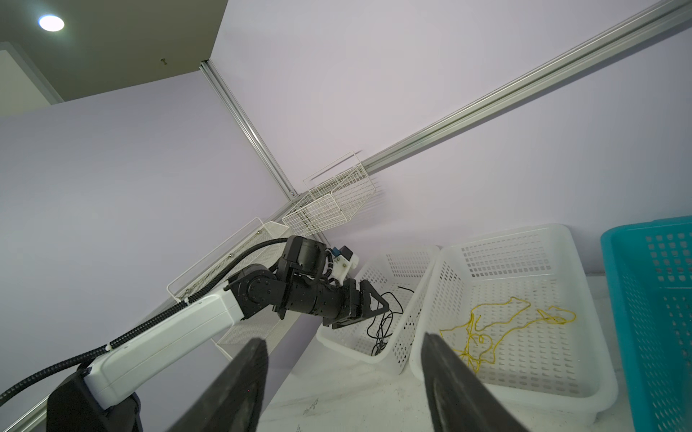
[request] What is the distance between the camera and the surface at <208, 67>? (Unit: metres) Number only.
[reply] 0.838
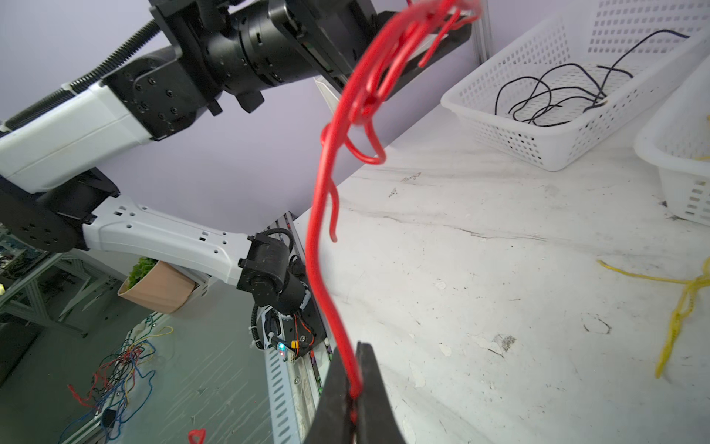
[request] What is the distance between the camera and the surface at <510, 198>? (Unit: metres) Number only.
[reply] 0.405
